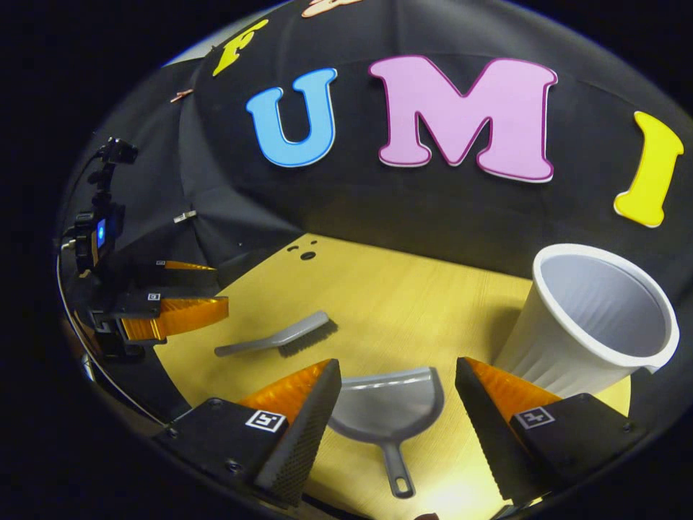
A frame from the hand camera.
Euclidean the surface at (504,414)–the surface at (356,365) = 360 millimeters
closest to lens, the surface at (312,336) or the surface at (240,242) = the surface at (312,336)
depth to the surface at (232,206) = 920 millimeters
distance camera to the surface at (294,346) = 430 millimeters
deeper of the surface at (356,365) and the surface at (394,287) = the surface at (394,287)
measured depth of the surface at (504,414) = 58 millimeters
